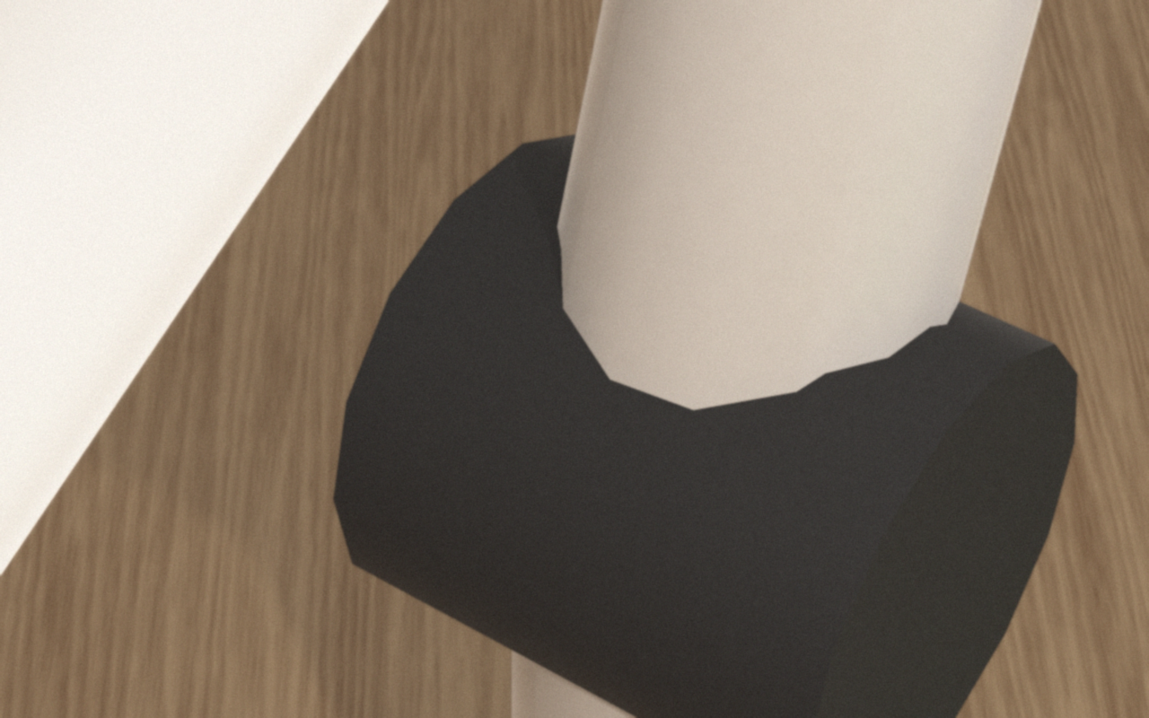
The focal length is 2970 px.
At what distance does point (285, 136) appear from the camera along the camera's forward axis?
335mm

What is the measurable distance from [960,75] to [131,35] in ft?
0.872

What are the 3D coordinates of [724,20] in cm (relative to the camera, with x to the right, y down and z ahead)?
(2.7, -6.1, 53.7)

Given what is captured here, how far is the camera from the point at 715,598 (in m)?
0.562

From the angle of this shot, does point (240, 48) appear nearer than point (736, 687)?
Yes

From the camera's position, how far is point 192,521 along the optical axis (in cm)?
88.8

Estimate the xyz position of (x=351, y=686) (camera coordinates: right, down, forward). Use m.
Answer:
(-0.063, 0.093, 0.840)

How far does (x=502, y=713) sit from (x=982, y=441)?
28.9 cm

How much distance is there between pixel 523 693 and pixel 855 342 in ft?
0.429

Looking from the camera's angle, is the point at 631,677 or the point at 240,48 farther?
the point at 631,677

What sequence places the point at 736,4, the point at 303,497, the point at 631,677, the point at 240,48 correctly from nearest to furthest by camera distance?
the point at 240,48 → the point at 736,4 → the point at 631,677 → the point at 303,497

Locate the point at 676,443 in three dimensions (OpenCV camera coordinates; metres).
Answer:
(0.019, 0.016, 0.567)

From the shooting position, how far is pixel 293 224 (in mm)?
993

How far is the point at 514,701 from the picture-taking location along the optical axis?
660 mm

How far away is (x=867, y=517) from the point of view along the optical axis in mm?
550

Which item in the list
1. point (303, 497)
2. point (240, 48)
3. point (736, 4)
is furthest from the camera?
point (303, 497)

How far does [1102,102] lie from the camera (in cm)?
105.2

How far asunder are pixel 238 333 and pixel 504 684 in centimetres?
17.3

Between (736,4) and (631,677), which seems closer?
(736,4)

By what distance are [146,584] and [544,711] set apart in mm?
260

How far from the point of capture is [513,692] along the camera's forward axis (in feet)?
2.163

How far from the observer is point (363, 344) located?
3.113 ft

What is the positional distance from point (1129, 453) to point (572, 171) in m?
0.377
